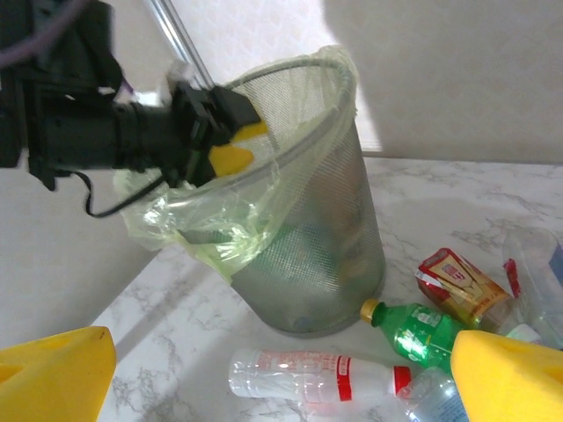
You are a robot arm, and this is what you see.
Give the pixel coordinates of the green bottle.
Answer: (x=422, y=333)
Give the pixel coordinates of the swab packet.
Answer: Not in the image
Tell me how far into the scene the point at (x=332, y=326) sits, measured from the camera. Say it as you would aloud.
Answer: Forty-four centimetres
